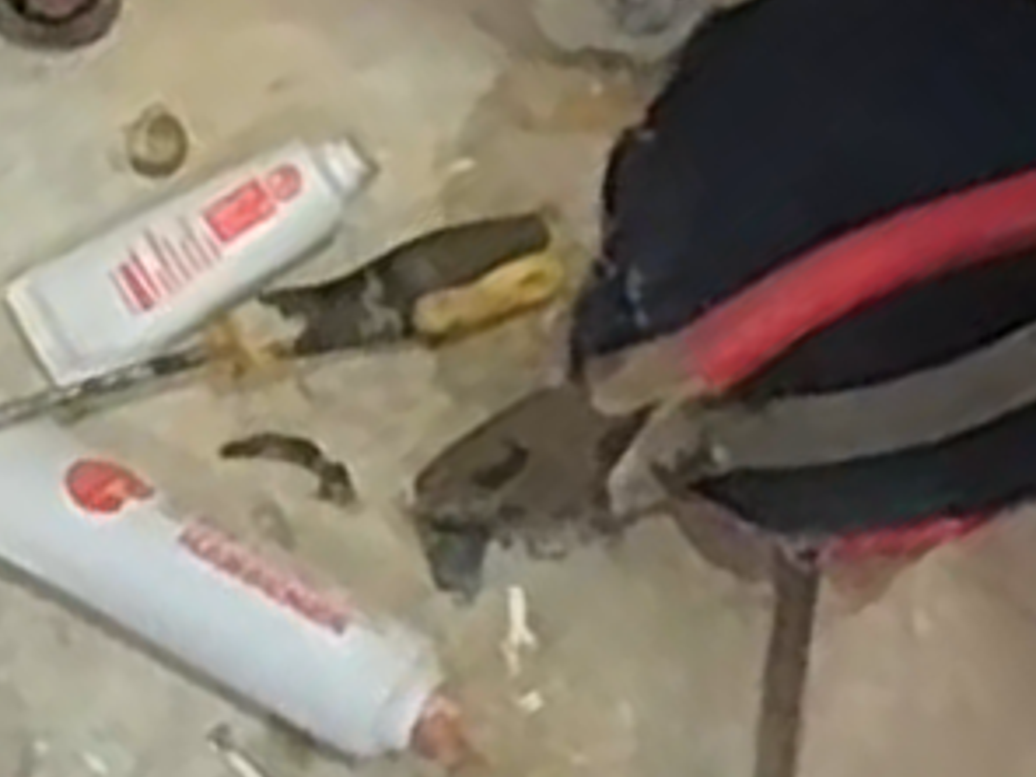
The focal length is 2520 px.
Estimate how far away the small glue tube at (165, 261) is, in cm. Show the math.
Opposite edges: (23, 343), (372, 166)
Physical size ≈ 10.1 cm
Size in the image = √((372 - 23)² + (343 - 166)²) = 391 px
Depth = focal length · physical size / size in the image = 2520 · 10.1 / 391 = 65.1 cm
